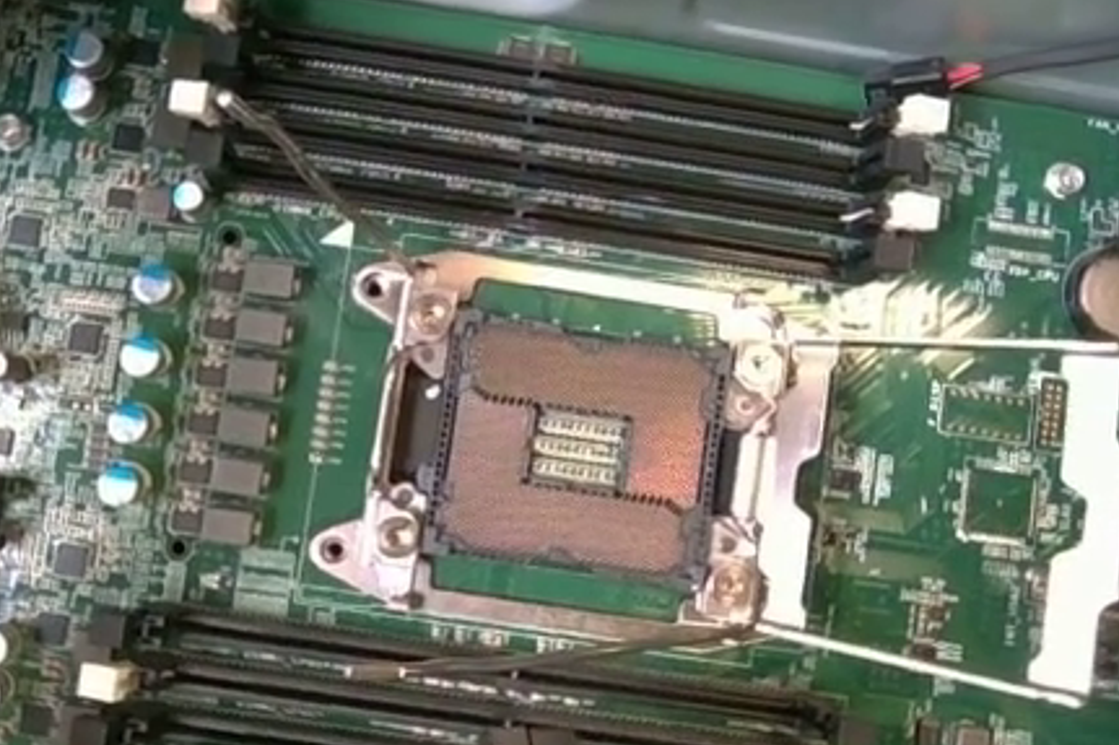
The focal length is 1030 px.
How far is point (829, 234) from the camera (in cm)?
22.1
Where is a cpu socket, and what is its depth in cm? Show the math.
Pixel: (572, 427)
Opposite edges: (380, 423), (792, 483)
Apparent size = √((792 - 380)² + (483 - 423)²) = 416 px
True size ≈ 8.5 cm
Distance from the camera = focal length × true size / apparent size = 1030 × 8.5 / 416 = 21.0 cm
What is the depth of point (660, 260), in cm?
22.0
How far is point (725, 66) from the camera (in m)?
0.222
